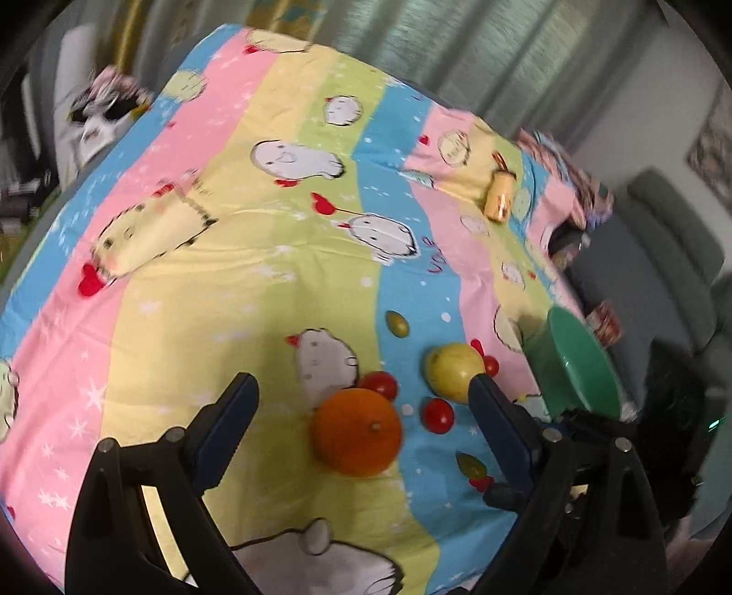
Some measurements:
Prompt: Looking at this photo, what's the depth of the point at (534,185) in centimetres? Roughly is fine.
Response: 70 cm

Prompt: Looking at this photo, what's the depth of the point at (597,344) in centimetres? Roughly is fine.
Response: 35 cm

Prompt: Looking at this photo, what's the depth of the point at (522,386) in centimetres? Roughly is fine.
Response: 28 cm

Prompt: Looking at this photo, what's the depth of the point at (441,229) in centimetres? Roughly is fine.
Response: 46 cm

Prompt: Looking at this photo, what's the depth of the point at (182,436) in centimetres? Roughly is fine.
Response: 7 cm

